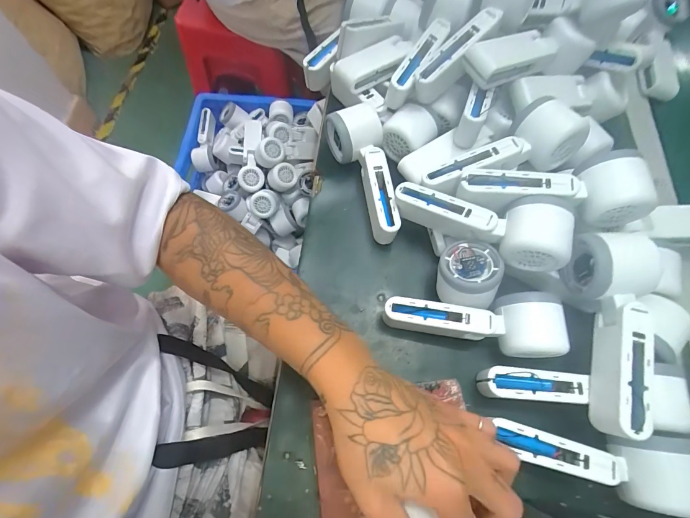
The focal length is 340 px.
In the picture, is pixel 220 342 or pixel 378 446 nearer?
pixel 378 446

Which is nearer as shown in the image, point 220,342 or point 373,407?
point 373,407

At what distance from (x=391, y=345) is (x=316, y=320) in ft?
0.40

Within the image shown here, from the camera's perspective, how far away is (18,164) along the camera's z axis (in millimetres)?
211

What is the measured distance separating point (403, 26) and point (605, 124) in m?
0.28

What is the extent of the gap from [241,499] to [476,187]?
1.535 feet

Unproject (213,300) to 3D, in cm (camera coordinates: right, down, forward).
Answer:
(-11.0, 3.5, 28.8)

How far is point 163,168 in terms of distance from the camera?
301 mm

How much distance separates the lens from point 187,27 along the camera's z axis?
3.065 feet

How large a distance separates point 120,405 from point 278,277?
200mm

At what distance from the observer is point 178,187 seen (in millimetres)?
299

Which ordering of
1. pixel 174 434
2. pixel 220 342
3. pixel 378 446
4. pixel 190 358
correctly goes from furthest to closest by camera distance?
pixel 220 342 > pixel 190 358 > pixel 174 434 > pixel 378 446

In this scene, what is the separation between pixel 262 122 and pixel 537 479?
83.2 centimetres

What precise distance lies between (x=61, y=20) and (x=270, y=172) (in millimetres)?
1400

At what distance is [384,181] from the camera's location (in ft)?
1.25

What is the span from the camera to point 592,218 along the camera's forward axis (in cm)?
32.0

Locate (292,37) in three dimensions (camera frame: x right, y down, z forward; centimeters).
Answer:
(-13.2, -55.8, 86.8)

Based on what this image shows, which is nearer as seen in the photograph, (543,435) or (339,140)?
(543,435)

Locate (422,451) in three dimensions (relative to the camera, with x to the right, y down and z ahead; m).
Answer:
(0.049, 0.122, 0.217)

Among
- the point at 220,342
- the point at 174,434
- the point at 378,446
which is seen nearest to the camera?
the point at 378,446

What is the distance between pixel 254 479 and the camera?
0.46 meters

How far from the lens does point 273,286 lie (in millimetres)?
274

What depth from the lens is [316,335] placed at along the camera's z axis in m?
0.25
